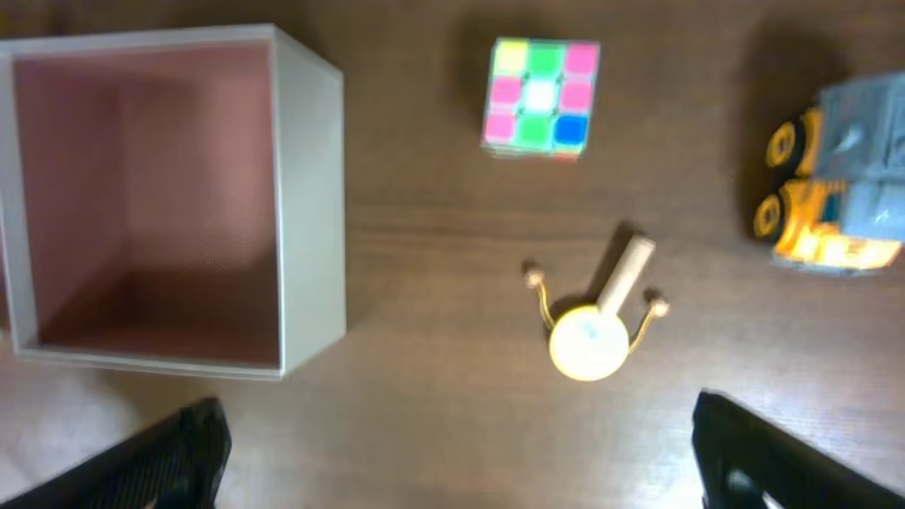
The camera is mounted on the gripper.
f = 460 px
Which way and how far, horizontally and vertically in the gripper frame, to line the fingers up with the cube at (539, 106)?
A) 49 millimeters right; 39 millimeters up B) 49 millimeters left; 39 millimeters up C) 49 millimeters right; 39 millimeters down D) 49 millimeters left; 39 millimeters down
A

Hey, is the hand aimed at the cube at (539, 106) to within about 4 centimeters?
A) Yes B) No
B

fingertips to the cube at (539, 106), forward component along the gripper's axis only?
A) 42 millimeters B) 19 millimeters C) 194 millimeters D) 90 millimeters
C

